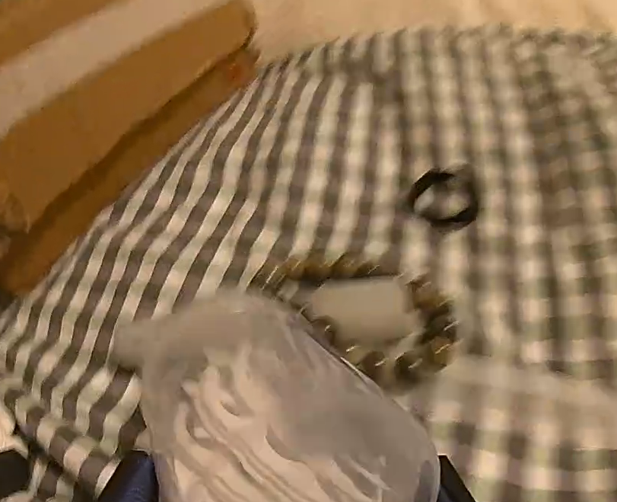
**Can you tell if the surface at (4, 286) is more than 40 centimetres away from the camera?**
No.

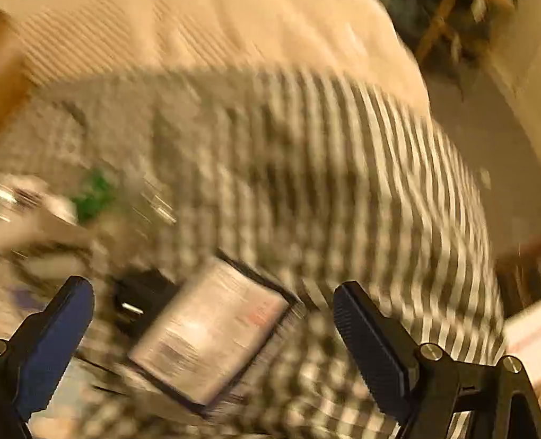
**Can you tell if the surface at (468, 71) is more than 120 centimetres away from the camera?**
Yes.

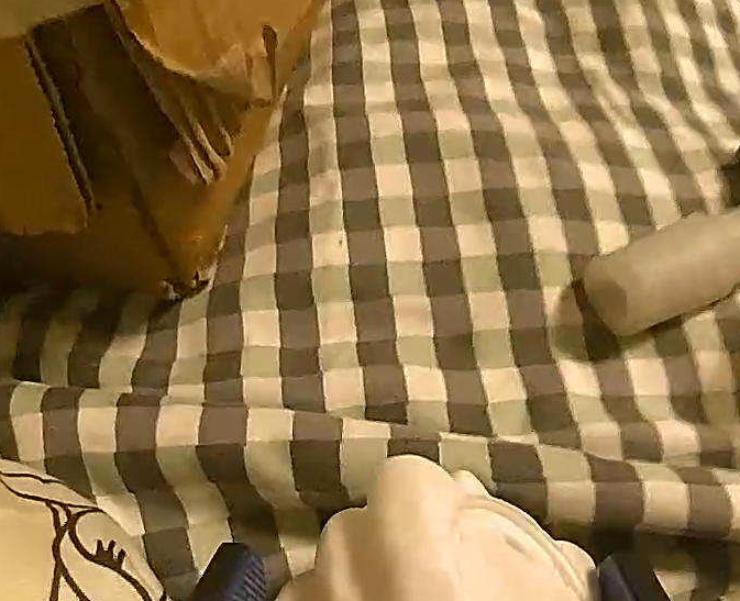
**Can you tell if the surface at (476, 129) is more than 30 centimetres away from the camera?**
No.

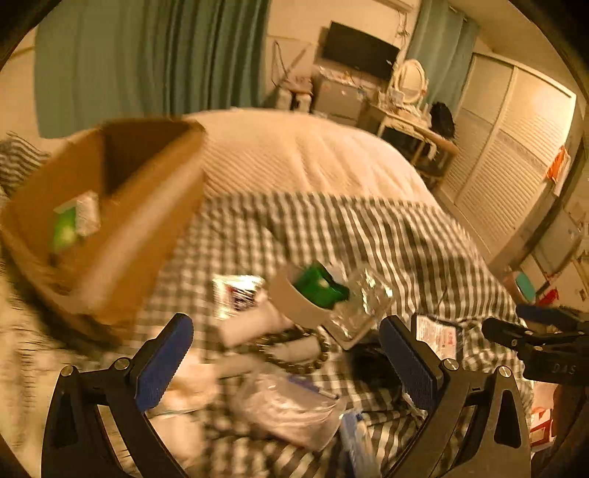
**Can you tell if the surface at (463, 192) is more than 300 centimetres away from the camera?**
No.

